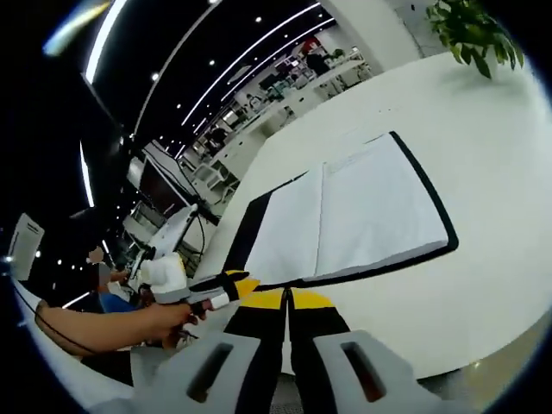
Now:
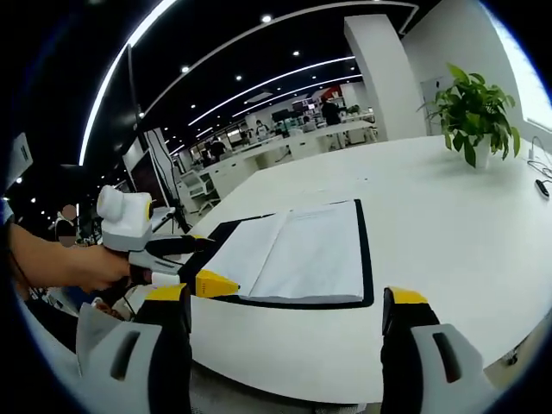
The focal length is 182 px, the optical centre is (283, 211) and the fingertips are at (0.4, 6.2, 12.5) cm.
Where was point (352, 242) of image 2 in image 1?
[409, 179]
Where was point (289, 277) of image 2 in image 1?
[357, 239]
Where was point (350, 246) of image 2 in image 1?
[409, 183]
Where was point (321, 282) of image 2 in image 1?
[398, 235]
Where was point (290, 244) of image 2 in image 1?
[341, 198]
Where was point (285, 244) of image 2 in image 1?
[334, 202]
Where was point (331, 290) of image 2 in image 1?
[413, 241]
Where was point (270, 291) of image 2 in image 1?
[340, 262]
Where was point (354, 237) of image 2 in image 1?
[408, 172]
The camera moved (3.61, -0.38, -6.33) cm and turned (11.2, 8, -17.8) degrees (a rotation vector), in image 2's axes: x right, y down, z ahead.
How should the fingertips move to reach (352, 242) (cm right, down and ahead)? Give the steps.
Match in image 1: (409, 179)
Lens distortion: too large to triangulate
Estimated depth ≈ 32.0 cm
Right of the camera ≈ 12.9 cm
Down from the camera ≈ 5.8 cm
From the fingertips = (right, down, depth) − fingertips = (12.9, 5.8, 32.0) − (0.4, 6.2, 12.5) = (12.5, -0.4, 19.5) cm
Is that point where the fingertips would close? no
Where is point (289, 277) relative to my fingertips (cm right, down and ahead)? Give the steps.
Match in image 1: (357, 239)
Lens distortion: too large to triangulate
Estimated depth ≈ 29.8 cm
Right of the camera ≈ 1.0 cm
Down from the camera ≈ 11.3 cm
From the fingertips = (right, down, depth) − fingertips = (1.0, 11.3, 29.8) − (0.4, 6.2, 12.5) = (0.6, 5.1, 17.3) cm
Is that point where the fingertips would close? no
